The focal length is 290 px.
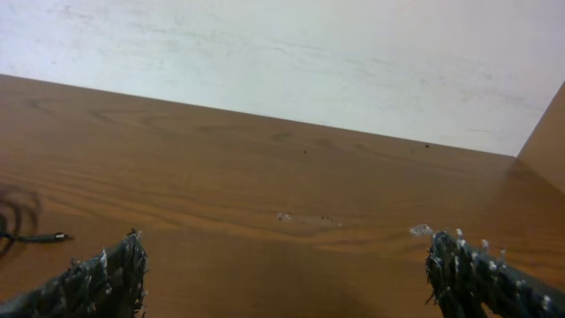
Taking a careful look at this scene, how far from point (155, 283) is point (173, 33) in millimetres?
447

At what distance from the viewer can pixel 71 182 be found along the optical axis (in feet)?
1.130

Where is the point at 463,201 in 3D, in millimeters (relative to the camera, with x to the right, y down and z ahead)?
(289, 69, 448)

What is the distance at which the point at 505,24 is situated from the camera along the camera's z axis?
505 millimetres

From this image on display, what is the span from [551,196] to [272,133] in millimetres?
516

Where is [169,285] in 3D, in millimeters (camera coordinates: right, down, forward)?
(-98, 114, 254)

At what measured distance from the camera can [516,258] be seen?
356mm

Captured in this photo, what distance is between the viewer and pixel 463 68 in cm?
54.4

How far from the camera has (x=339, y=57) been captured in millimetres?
540

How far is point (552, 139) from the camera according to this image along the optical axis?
56.9cm

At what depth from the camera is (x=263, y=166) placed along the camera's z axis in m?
0.443

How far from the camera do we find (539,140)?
1.944ft

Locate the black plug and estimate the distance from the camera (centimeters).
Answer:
(43, 238), 27.1 centimeters

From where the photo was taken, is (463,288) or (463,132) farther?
(463,132)

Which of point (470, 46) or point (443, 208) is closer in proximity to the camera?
point (443, 208)

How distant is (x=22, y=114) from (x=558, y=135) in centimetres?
96.9

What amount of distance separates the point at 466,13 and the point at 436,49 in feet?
0.229

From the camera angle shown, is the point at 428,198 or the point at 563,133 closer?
the point at 428,198
